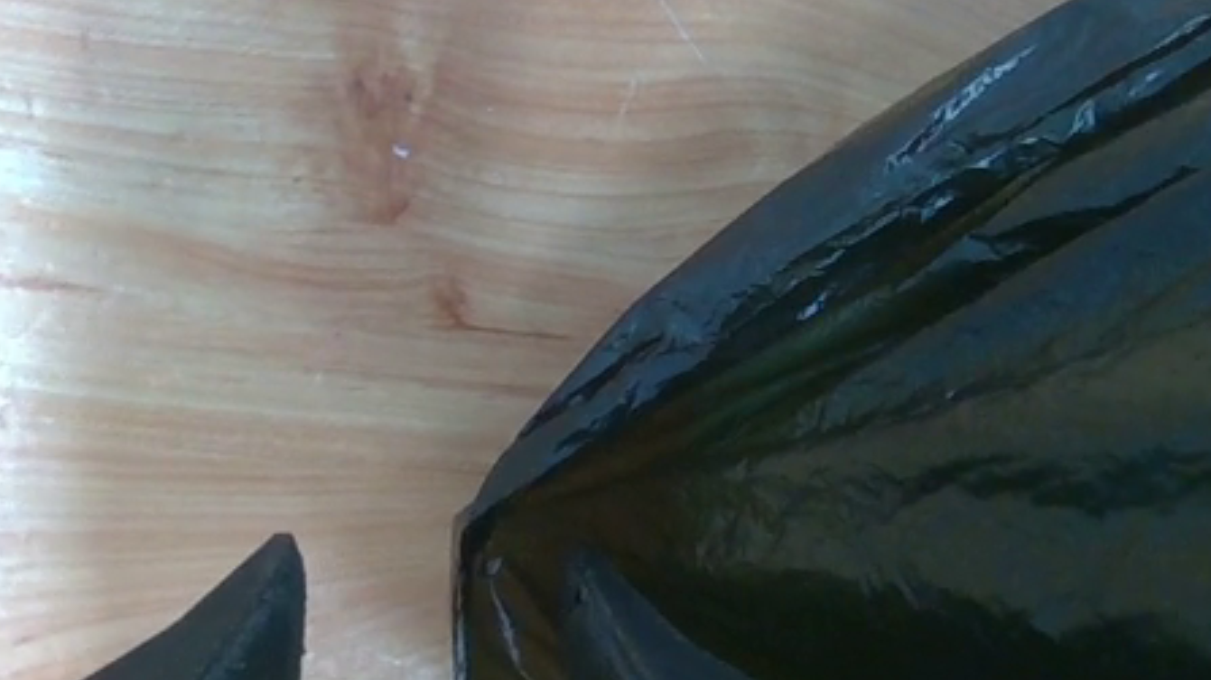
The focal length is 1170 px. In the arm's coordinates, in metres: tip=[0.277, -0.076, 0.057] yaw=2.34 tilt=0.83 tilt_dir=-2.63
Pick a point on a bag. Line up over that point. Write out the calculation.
Bag: pixel (1055, 448)
Going straight down, the gripper lands at: (350, 512)
Error right in the picture ≈ 0.029 m
Error up in the picture ≈ 0.023 m
Picture right, in the arm's axes = (cos(yaw), sin(yaw)) = (cos(2.34), sin(2.34)) = (-0.696, 0.718)
Picture up, in the arm's axes = (-sin(yaw), cos(yaw)) = (-0.718, -0.696)
Move = error right × picture right + error up × picture up = 0.029 × (-0.696, 0.718) + 0.023 × (-0.718, -0.696) = (-0.037, 0.005) m
New position = tip + move = (0.277, -0.076) + (-0.037, 0.005) = (0.240, -0.071) m
Length of the move = √((-0.037)² + 0.005²) = 0.037 m
Lined up before the move (within 0.02 m)? 0.037 ≥ 0.02, so no
